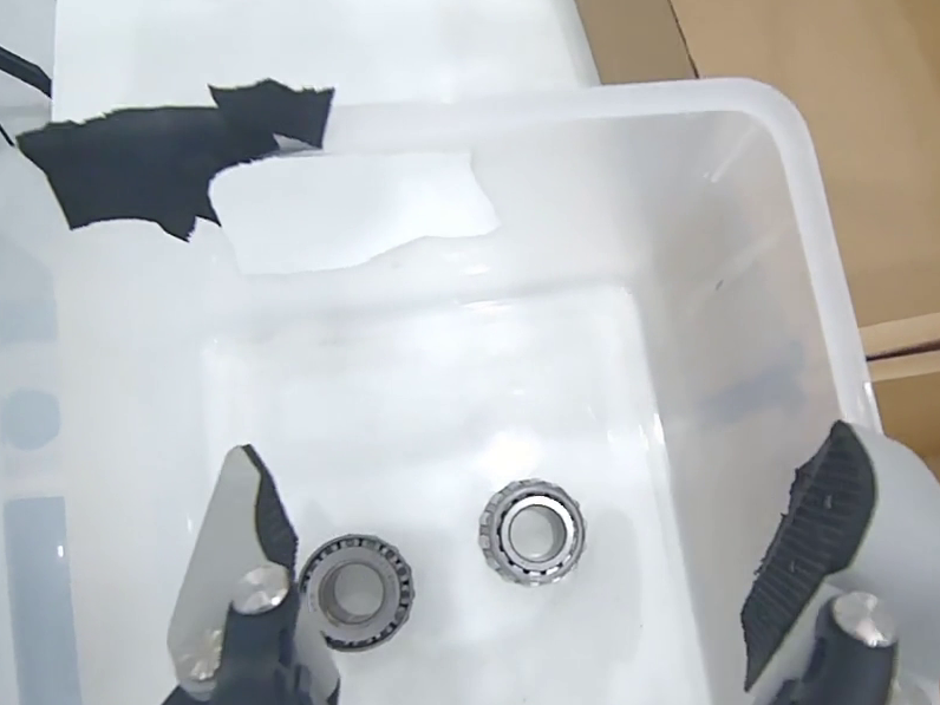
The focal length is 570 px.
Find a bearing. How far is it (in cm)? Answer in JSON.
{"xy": [533, 535], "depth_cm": 20.3}
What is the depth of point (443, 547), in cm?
20.6
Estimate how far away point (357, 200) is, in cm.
14.8
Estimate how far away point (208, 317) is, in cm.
20.6
